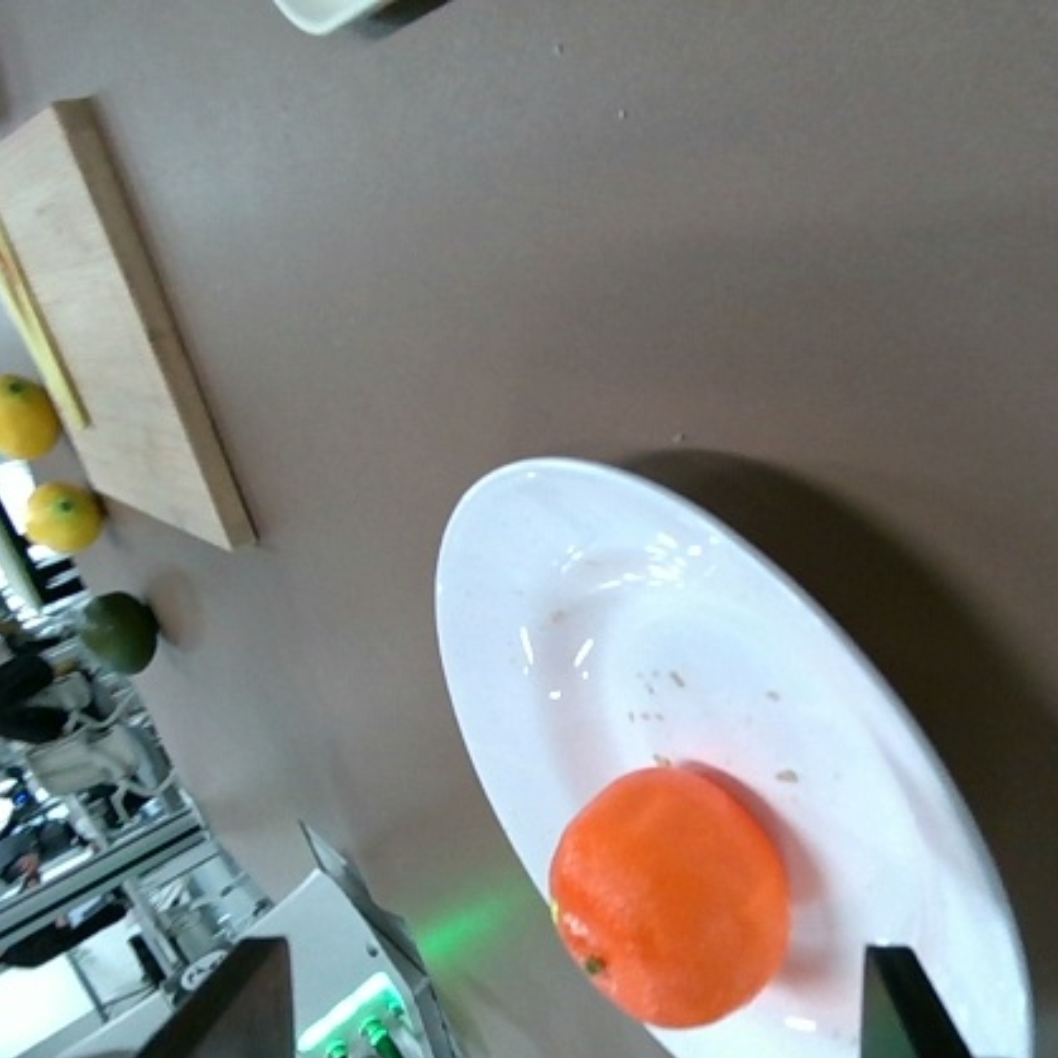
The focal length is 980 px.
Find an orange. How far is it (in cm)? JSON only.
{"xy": [670, 890], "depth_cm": 25.9}
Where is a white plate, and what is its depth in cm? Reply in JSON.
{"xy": [619, 632], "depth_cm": 29.1}
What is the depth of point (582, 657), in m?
0.310
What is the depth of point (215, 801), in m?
1.124
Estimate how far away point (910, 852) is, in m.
0.227
